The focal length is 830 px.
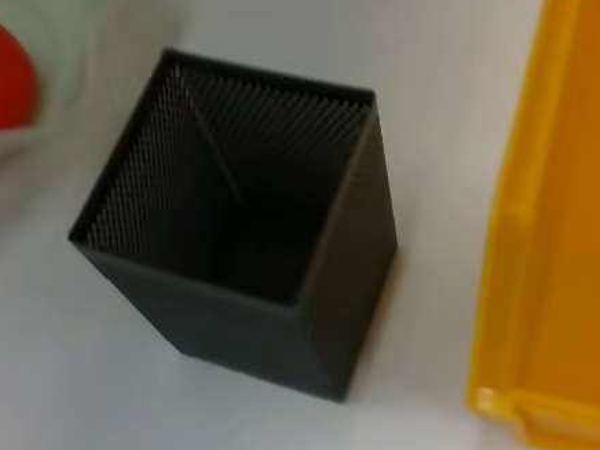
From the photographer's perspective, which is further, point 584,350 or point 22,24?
point 22,24

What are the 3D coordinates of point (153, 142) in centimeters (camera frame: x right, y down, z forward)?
(-4.8, -2.7, 27.0)

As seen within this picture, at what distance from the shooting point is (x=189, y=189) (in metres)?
0.301

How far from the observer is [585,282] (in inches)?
12.41

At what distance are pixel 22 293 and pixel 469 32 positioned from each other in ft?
0.749

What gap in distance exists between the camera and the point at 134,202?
0.268 m

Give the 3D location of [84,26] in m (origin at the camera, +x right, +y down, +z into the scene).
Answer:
(-0.106, -0.098, 0.413)

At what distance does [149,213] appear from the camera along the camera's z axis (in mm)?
278

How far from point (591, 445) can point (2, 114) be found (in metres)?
0.262

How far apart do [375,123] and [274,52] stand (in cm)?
15.8

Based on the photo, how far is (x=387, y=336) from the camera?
0.319 m

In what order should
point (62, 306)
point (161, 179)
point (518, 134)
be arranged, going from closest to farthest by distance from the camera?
point (518, 134)
point (161, 179)
point (62, 306)

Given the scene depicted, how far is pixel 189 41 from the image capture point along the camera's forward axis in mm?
405

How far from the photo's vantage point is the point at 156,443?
317 mm

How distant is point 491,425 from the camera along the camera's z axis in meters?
0.298

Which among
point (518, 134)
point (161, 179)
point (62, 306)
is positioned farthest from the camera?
point (62, 306)

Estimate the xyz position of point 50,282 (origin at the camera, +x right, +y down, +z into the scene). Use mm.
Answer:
(-107, 25, 358)

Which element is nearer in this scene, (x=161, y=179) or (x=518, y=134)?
(x=518, y=134)

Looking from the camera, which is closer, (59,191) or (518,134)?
(518,134)

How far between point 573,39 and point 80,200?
0.226 m

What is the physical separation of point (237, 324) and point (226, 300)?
0.075 ft

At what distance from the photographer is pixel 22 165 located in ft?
1.277

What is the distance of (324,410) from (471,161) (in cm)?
12.0
